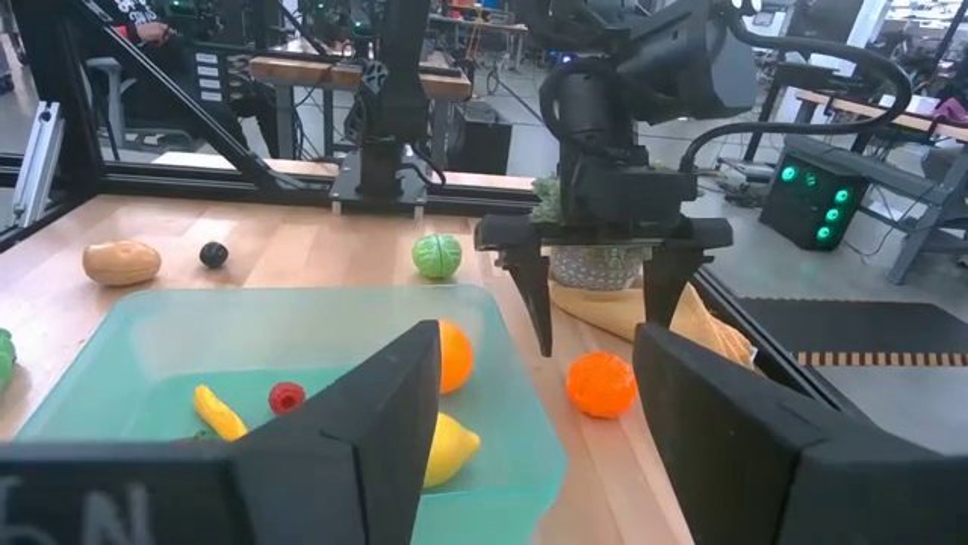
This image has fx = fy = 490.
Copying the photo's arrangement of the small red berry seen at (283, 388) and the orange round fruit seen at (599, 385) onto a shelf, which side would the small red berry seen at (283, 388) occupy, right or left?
Left
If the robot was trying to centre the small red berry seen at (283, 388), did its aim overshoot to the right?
Yes
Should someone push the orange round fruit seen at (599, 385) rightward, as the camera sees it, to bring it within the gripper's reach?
No
